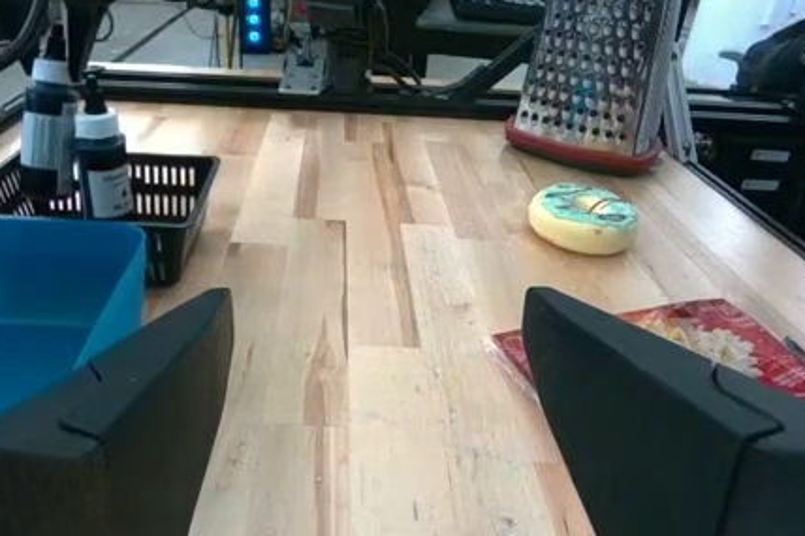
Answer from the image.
The bottle @ (102, 157) gets reached by a sideways scan starting at the image centre if the scan goes which way, right or left? left
Coming at the bottle @ (102, 157) from the side nearest the gripper: is that from the right or left in the image? right
